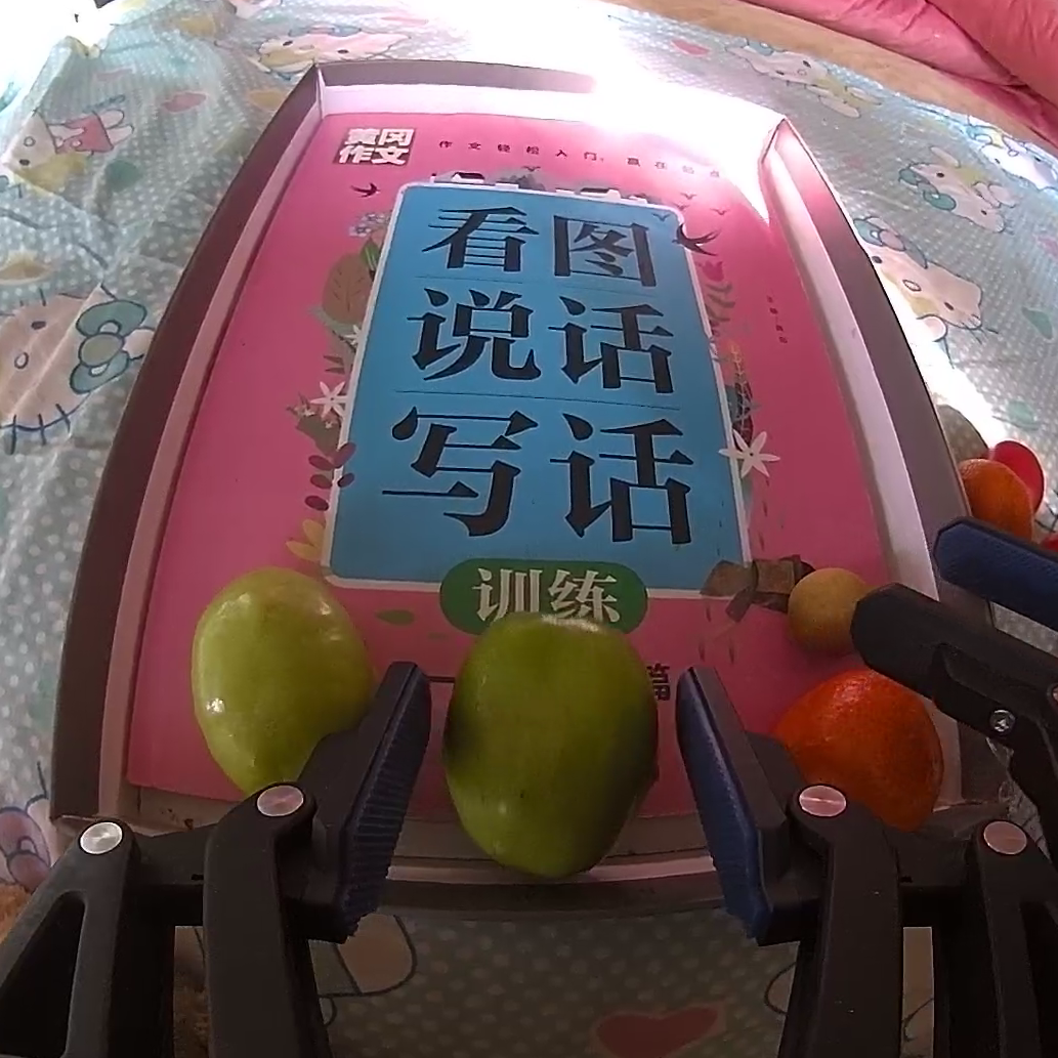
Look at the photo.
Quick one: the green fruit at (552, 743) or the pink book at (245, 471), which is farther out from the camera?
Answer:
The pink book
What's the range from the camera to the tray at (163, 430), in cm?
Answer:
Approximately 14.7 centimeters
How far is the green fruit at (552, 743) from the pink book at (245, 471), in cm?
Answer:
Approximately 11.3 centimeters
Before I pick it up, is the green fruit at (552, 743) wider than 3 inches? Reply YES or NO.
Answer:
NO
